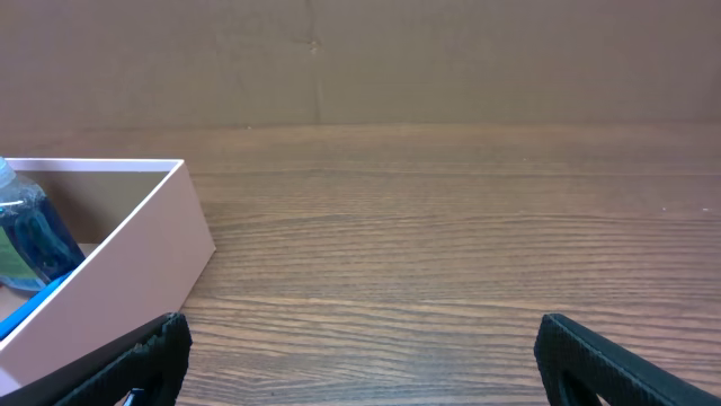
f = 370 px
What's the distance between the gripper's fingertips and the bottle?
32.6 cm
